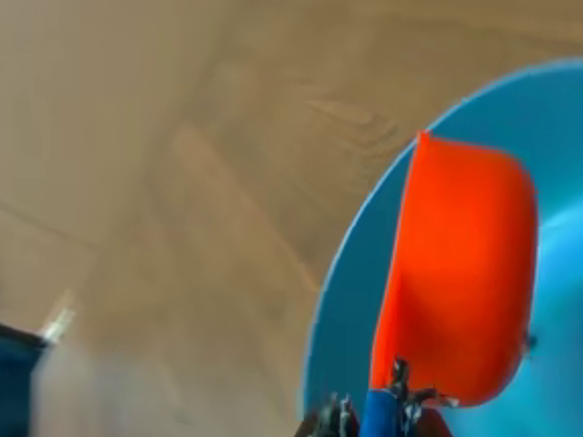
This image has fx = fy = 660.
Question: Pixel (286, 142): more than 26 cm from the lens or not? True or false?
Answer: True

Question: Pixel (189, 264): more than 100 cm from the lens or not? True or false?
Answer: False

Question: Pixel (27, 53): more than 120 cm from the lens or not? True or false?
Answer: False

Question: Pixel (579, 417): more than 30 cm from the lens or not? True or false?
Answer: False

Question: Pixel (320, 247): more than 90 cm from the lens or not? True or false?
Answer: False

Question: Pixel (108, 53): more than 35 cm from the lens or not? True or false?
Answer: True

